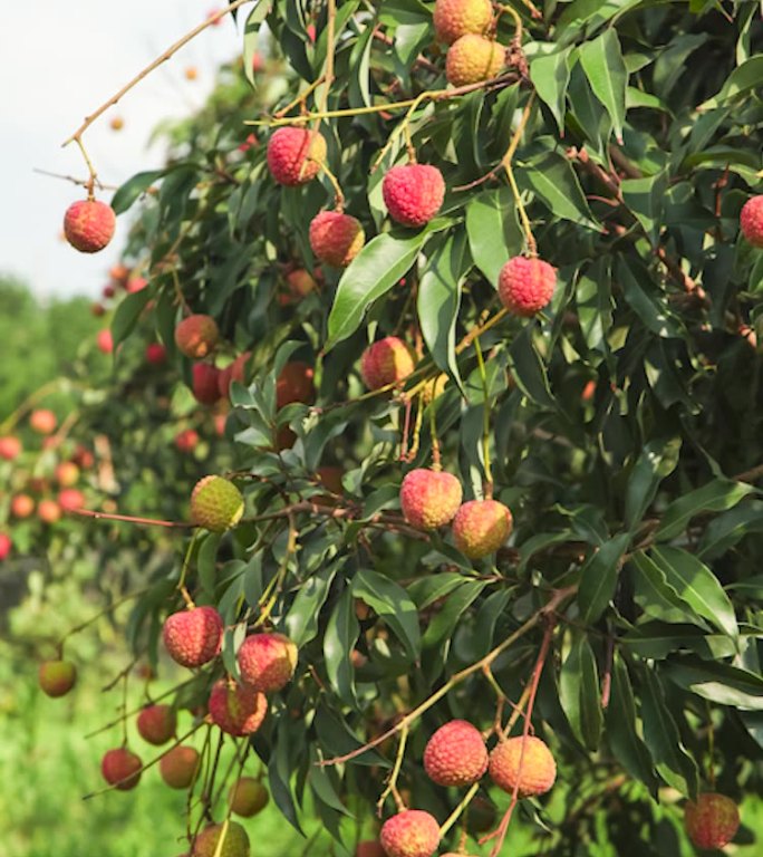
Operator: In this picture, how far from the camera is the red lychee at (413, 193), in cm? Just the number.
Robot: 103.5
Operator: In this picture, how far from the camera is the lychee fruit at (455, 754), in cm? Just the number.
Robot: 106.6
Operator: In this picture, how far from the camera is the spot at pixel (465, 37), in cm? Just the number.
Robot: 107.2
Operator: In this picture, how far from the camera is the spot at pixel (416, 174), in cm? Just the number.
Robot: 103.7
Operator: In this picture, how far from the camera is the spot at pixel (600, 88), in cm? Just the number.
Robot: 105.2
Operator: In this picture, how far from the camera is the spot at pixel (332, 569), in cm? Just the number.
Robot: 115.4
